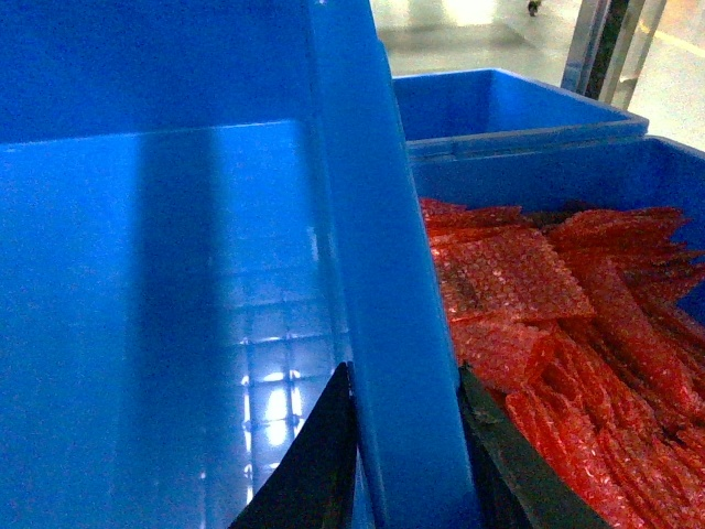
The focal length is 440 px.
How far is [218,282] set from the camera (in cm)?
24.5

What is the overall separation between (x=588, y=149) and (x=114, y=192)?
48.8cm

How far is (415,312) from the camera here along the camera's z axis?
0.077 m

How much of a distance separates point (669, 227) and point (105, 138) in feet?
1.652

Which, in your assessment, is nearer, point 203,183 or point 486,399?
point 486,399

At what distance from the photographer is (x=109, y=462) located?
206mm

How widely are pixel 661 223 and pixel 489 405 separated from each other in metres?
0.465

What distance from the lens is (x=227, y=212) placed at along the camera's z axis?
26.0cm

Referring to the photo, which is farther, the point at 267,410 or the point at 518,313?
the point at 518,313

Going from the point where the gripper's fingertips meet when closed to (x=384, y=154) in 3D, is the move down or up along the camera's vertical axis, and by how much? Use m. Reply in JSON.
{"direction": "up", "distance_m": 0.046}

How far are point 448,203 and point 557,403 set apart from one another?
0.253 m

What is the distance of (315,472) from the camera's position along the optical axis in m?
0.068

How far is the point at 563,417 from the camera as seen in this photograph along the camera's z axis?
0.282 metres

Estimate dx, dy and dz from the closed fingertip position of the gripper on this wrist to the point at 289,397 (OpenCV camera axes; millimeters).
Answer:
(-44, 39, 119)

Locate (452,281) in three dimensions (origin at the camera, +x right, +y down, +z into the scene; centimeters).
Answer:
(8.7, 0.9, 41.5)

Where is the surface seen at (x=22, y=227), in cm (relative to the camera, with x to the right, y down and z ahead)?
(-19.3, -2.5, 25.4)

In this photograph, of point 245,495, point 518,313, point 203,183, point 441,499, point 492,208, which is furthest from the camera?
point 492,208

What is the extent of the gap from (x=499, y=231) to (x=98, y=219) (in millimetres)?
361

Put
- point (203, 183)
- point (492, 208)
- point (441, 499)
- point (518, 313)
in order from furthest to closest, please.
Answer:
1. point (492, 208)
2. point (518, 313)
3. point (203, 183)
4. point (441, 499)

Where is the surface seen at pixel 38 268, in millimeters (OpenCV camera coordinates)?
(-178, -2, 245)

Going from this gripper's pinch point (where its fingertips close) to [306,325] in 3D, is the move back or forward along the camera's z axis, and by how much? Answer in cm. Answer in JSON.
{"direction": "forward", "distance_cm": 13.5}

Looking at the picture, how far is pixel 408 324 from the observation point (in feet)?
0.249

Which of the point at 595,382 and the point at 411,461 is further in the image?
the point at 595,382

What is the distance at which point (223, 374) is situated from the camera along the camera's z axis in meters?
0.225

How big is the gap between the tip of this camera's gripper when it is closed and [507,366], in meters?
0.246

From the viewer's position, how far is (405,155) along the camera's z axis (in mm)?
89

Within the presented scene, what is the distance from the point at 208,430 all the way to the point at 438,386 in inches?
6.81
